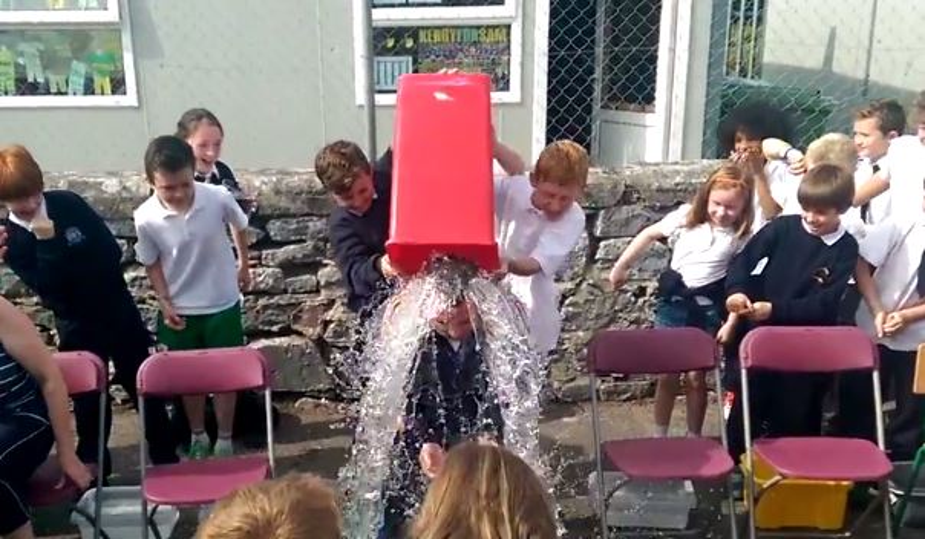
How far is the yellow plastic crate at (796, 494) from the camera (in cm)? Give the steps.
Edges: (756, 487), (852, 487)
Actual size ≈ 33.9 cm
Size in the image = 852 - 756 = 96 px
Focal length ≈ 980 px
Depth = focal length * actual size / size in the image = 980 * 33.9 / 96 = 346.1 cm
